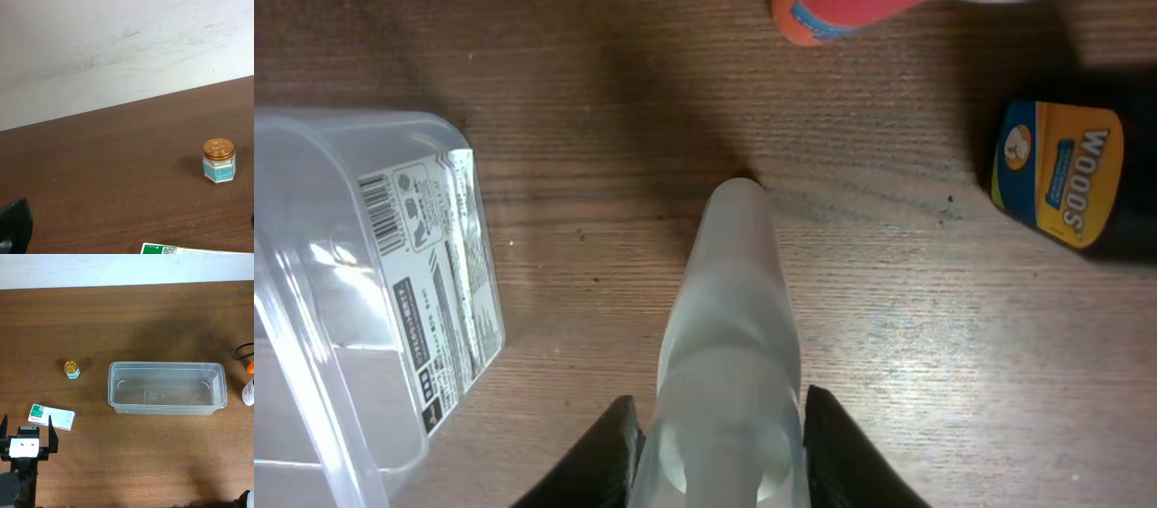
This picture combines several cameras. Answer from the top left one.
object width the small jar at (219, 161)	42 millimetres
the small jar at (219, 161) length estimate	60 millimetres
